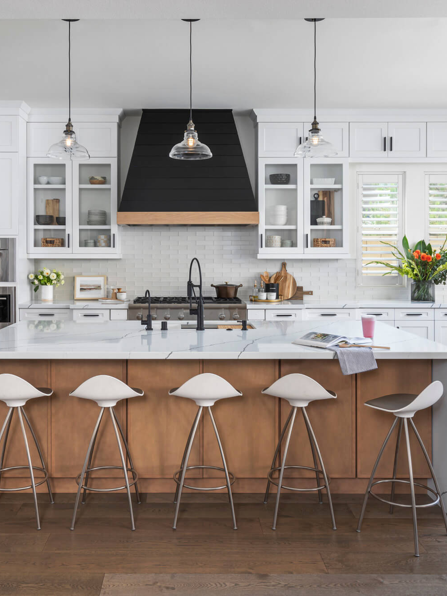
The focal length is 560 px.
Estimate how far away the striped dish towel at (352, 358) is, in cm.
294.9
